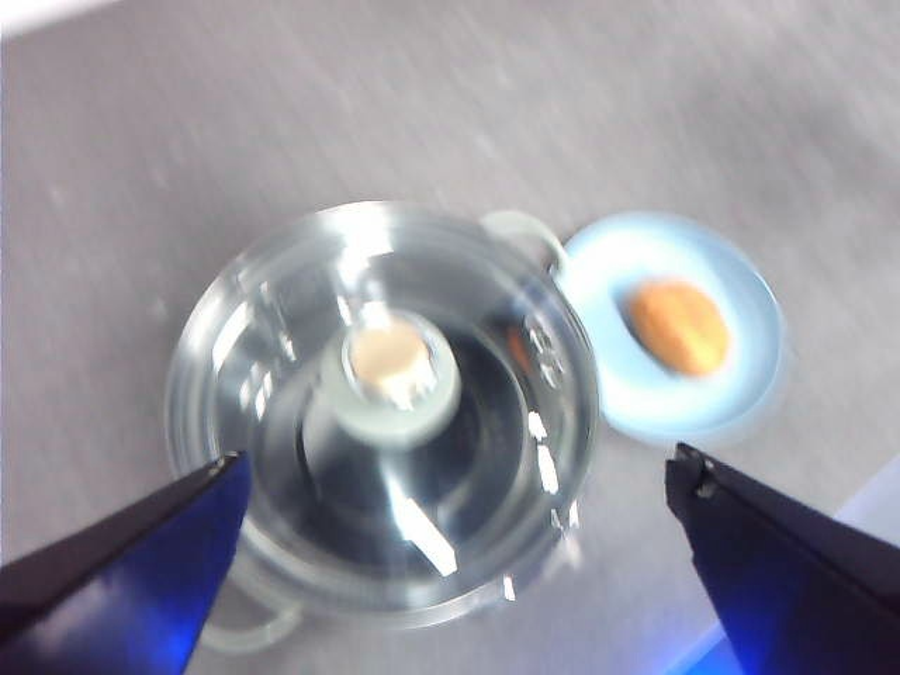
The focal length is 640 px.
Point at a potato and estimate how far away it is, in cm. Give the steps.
Location: (677, 324)
Edges: (640, 285), (723, 367)
Size in pixels = √((723 − 640)² + (367 − 285)²) = 117 px
Real size ≈ 9.1 cm
Distance = focal length × real size ÷ size in pixels = 640 × 9.1 ÷ 117 = 49.8 cm
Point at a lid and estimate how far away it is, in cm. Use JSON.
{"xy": [378, 409], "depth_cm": 31.7}
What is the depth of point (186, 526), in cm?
9.0
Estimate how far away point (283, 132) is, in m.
0.597
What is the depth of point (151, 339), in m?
0.513
